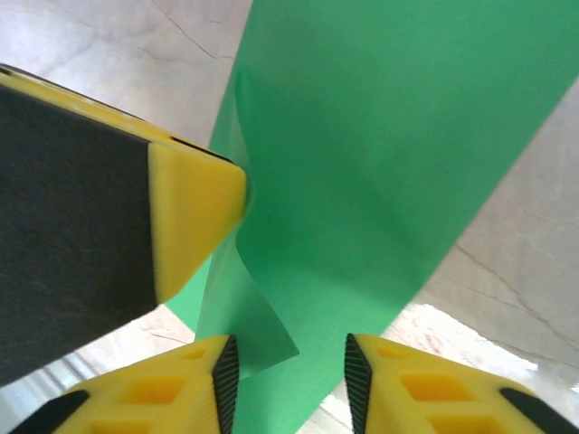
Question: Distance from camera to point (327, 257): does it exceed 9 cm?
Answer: Yes

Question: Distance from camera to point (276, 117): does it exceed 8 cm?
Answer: Yes

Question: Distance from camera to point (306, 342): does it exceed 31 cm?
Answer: No

